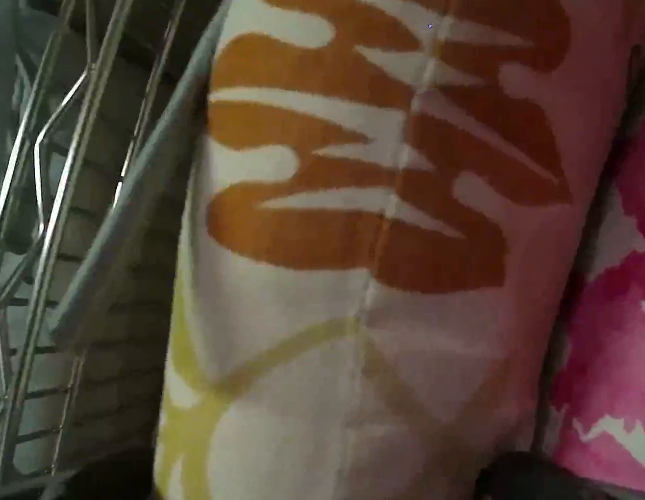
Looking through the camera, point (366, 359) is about 8.5 cm away.
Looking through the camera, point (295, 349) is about 8.5 cm away.
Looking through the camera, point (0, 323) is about 17.7 cm away.
